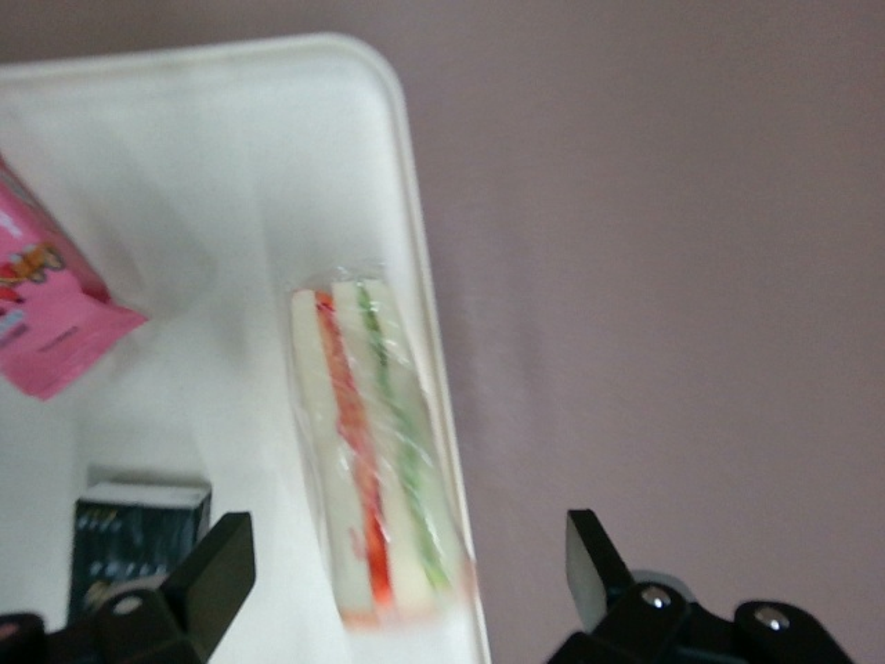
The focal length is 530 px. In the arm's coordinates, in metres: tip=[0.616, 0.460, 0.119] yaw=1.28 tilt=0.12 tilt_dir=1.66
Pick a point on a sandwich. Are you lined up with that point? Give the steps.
Sandwich: at (371, 458)
Going straight down, the gripper lands at: (407, 444)
Error right in the picture ≈ -0.015 m
Error up in the picture ≈ -0.005 m
Picture right, in the arm's axes = (cos(yaw), sin(yaw)) = (cos(1.28), sin(1.28)) = (0.287, 0.958)
Picture up, in the arm's axes = (-sin(yaw), cos(yaw)) = (-0.958, 0.287)
Move = error right * picture right + error up * picture up = -0.015 * (0.287, 0.958) + (-0.005) * (-0.958, 0.287) = (0.000, -0.016) m
Goal = tip + move = (0.616, 0.460) + (0.000, -0.016) = (0.616, 0.444) m
Length of the move = sqrt(0.000^2 + (-0.016)^2) = 0.016 m
Lined up (within 0.02 m)? 0.016 < 0.02, so yes
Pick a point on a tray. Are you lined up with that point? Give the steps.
Tray: at (250, 83)
Going straight down, the gripper lands at: (407, 444)
Error right in the picture ≈ -0.069 m
Error up in the picture ≈ 0.164 m
Picture right, in the arm's axes = (cos(yaw), sin(yaw)) = (cos(1.28), sin(1.28)) = (0.287, 0.958)
Picture up, in the arm's axes = (-sin(yaw), cos(yaw)) = (-0.958, 0.287)
Move = error right * picture right + error up * picture up = -0.069 * (0.287, 0.958) + 0.164 * (-0.958, 0.287) = (-0.177, -0.019) m
Goal = tip + move = (0.616, 0.460) + (-0.177, -0.019) = (0.439, 0.441) m
Length of the move = sqrt((-0.177)^2 + (-0.019)^2) = 0.178 m
Lined up (within 0.02 m)? 0.178 >= 0.02, so no
